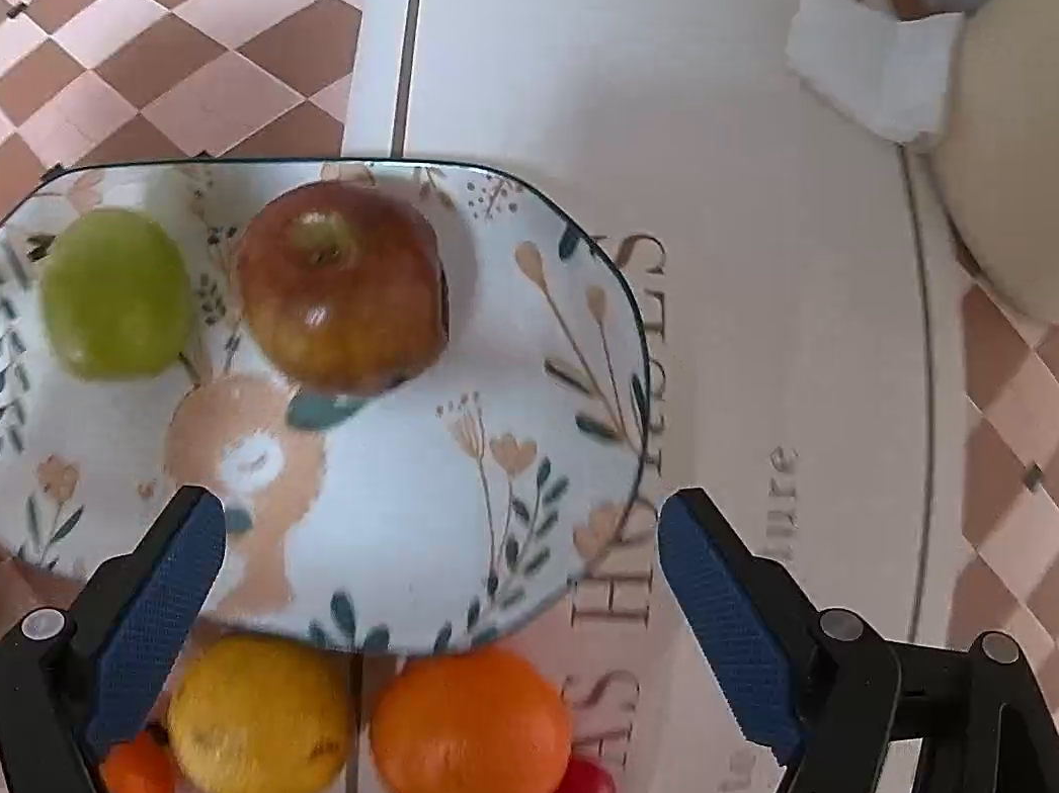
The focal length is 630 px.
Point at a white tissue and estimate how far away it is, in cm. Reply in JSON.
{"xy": [879, 70], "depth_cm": 21.5}
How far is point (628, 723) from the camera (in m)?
0.187
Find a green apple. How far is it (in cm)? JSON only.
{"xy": [114, 284], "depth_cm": 17.5}
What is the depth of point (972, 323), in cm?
20.1
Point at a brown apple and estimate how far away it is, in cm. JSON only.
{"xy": [339, 275], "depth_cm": 16.1}
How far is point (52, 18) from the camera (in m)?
0.275
